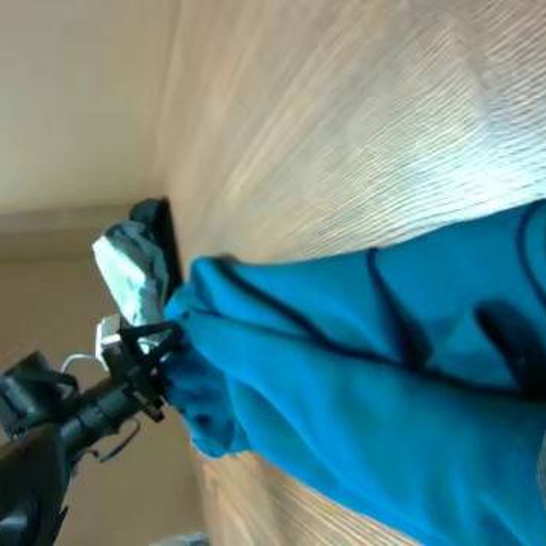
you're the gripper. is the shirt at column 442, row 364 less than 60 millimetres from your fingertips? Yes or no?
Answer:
No.
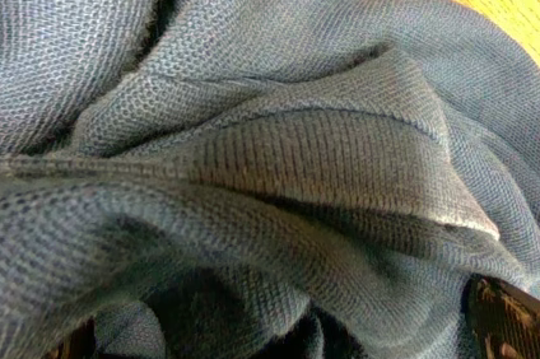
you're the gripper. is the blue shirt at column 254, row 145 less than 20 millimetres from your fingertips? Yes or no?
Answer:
No.
